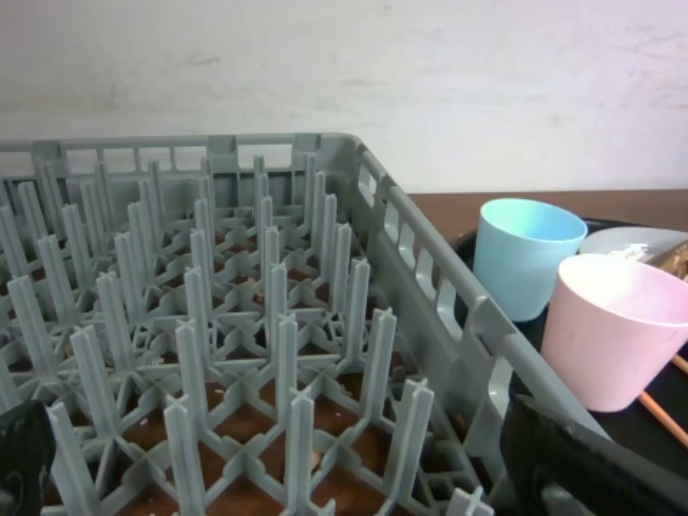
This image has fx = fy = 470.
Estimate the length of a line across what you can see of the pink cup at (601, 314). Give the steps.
Physical span ≈ 7.8 cm
Endpoints: (559, 276), (661, 367)
Span in the image = √((661 - 559)² + (367 - 276)²) = 137 px
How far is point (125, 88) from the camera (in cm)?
55.0
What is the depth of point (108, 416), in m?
0.265
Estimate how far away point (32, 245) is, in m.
0.467
